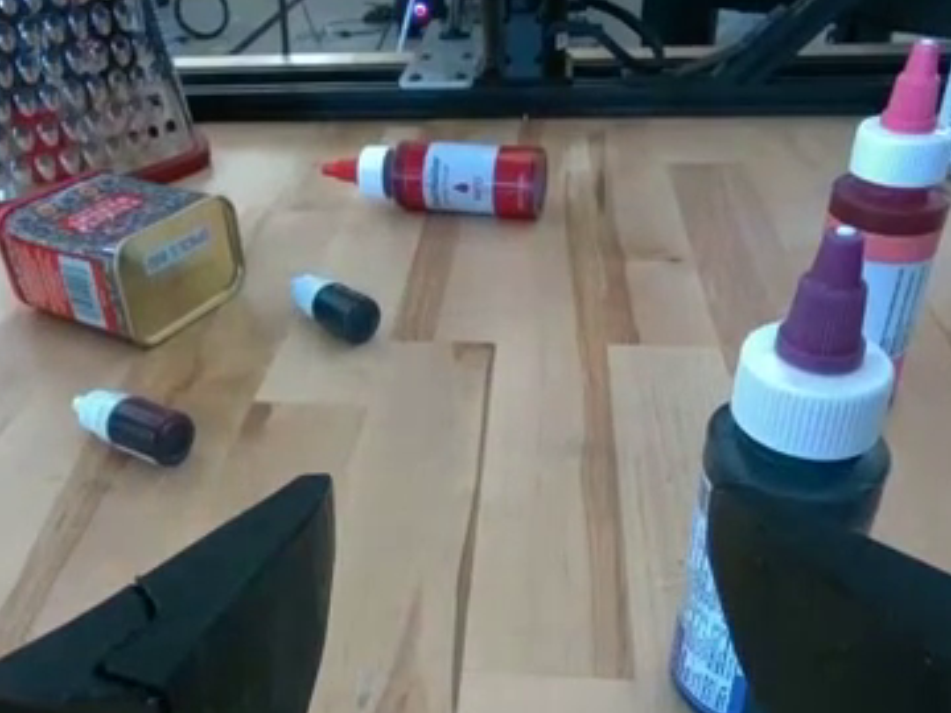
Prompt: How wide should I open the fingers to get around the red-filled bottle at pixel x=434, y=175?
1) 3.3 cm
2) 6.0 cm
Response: 1

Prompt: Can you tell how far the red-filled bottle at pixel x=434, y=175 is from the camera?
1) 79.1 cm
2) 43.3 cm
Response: 2

